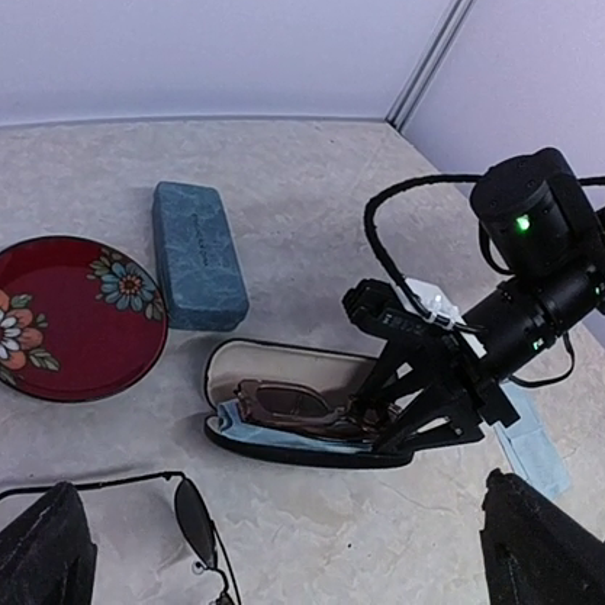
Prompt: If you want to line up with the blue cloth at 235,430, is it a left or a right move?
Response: left

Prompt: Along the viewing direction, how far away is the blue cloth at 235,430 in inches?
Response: around 12.9 in

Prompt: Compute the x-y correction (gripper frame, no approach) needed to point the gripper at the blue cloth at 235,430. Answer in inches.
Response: left by 1.2 in, down by 6.3 in

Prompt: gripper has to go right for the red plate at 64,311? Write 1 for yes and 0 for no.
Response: 0

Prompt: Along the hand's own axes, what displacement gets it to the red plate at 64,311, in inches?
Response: left by 6.7 in, down by 4.6 in, forward by 10.2 in

